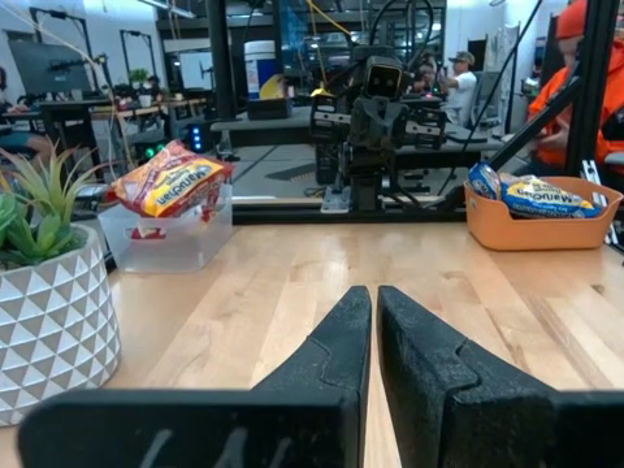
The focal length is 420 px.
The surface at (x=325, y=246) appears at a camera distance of 656 millimeters.
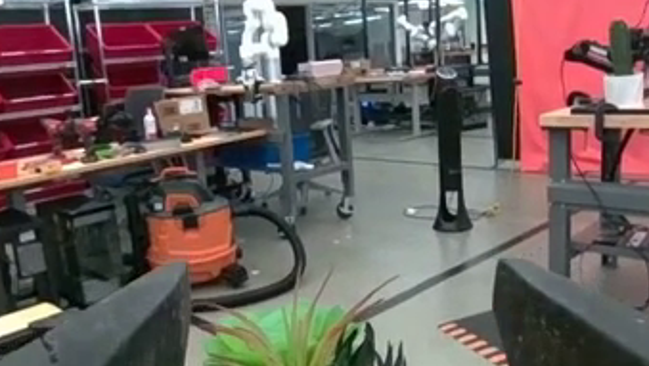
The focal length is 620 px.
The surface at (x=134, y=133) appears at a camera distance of 3510 millimeters.
